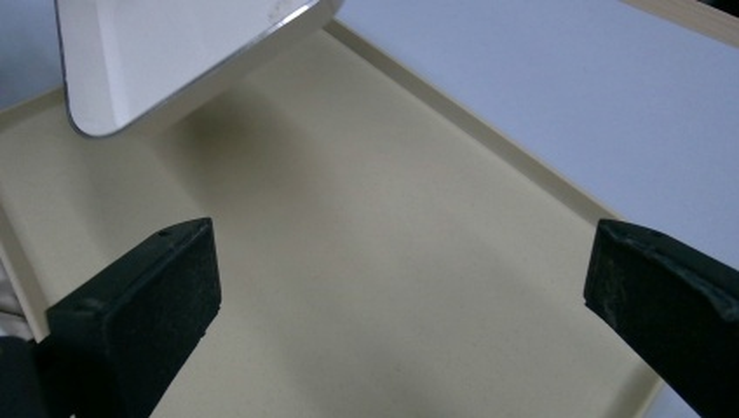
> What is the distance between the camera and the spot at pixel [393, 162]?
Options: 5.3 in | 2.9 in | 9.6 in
9.6 in
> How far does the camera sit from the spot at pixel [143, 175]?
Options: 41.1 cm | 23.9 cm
23.9 cm
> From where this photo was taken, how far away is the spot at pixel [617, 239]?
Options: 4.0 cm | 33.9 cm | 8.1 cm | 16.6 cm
8.1 cm
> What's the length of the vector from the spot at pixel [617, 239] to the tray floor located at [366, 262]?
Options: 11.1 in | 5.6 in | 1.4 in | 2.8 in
5.6 in
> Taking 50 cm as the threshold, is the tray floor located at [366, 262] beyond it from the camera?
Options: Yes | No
No
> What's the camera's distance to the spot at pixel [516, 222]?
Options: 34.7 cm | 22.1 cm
22.1 cm
